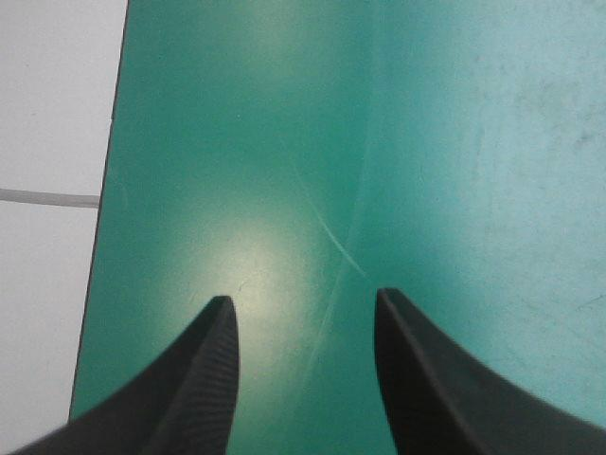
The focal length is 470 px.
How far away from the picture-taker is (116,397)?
0.247ft

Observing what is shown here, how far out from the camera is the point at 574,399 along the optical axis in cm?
26.5

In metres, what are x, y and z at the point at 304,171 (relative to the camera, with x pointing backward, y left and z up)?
(-0.321, -0.003, 0.023)

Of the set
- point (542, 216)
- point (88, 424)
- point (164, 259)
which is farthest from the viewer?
point (164, 259)

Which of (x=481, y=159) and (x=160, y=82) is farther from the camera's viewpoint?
(x=160, y=82)

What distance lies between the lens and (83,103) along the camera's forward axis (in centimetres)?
37.6

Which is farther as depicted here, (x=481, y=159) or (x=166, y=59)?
(x=166, y=59)

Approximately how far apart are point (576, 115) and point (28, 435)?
0.444 meters

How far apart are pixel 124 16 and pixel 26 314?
0.247 meters

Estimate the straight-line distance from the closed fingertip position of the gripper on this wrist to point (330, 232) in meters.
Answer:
0.193

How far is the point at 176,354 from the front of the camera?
0.088 meters

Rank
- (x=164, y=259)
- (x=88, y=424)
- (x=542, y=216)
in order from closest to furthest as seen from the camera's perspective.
(x=88, y=424), (x=542, y=216), (x=164, y=259)

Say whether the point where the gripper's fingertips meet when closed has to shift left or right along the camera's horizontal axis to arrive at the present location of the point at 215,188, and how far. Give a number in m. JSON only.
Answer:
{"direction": "left", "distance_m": 0.062}

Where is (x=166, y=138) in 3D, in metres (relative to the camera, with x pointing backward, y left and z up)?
(-0.352, 0.100, 0.049)

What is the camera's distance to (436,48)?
11.98 inches

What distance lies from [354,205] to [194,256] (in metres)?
0.121

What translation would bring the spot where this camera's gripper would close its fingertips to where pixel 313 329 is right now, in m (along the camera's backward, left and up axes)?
(-0.189, -0.008, -0.051)

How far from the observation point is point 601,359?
0.863 ft

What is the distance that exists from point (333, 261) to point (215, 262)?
0.086 metres

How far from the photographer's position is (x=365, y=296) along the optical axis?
30.2 centimetres

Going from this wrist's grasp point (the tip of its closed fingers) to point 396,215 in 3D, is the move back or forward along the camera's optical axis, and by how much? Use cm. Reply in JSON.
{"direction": "forward", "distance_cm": 18.1}

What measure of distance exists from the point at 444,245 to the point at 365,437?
0.424 ft

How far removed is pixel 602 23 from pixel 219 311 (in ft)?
0.965

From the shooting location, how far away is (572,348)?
0.878ft

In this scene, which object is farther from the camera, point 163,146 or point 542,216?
point 163,146

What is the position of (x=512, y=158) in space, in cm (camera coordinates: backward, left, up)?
(-28.6, -12.9, 2.8)

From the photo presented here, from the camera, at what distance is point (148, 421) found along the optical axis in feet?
0.222
